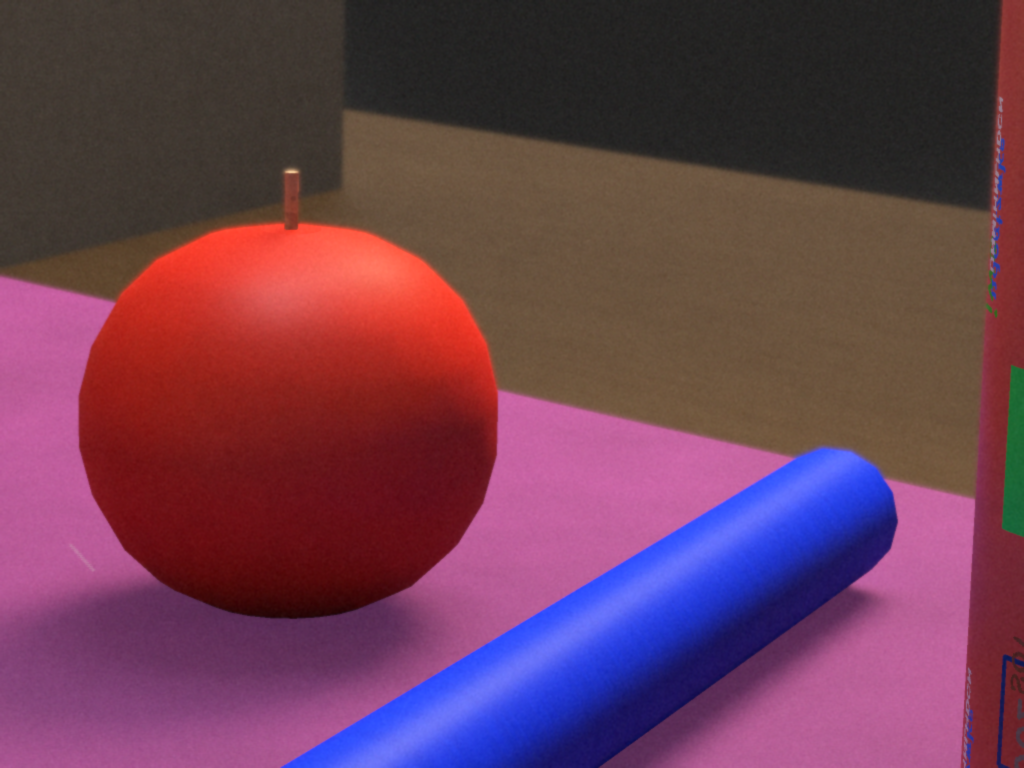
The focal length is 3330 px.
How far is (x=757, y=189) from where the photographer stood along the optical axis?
605.4 cm

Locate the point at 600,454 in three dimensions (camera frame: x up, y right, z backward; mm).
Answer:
(-15, 19, -716)

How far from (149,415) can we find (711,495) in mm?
160

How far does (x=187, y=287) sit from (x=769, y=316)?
14.377 feet

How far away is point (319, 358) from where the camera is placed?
55.8 centimetres

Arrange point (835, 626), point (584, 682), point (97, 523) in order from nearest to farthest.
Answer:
point (584, 682), point (835, 626), point (97, 523)

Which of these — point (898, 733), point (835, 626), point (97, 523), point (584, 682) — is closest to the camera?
point (584, 682)

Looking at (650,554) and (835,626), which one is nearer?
(650,554)

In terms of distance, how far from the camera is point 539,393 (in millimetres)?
4398

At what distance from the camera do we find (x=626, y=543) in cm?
64.6

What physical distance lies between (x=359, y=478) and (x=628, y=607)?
0.063 metres

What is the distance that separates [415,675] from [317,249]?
2.98 inches

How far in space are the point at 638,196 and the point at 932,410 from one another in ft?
5.486

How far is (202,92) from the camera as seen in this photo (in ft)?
18.221

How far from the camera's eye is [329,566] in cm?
56.7

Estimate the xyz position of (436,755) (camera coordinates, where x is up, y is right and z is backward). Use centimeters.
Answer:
(-5.1, -1.0, -45.4)

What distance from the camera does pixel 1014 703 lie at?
0.484m

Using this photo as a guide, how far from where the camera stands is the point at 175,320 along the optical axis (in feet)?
1.854

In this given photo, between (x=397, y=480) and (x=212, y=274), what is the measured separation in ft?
0.157

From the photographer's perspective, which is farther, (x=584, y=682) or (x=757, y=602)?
(x=757, y=602)

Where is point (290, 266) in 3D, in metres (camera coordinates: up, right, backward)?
(0.020, -0.038, -0.569)

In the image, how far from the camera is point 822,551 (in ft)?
1.905
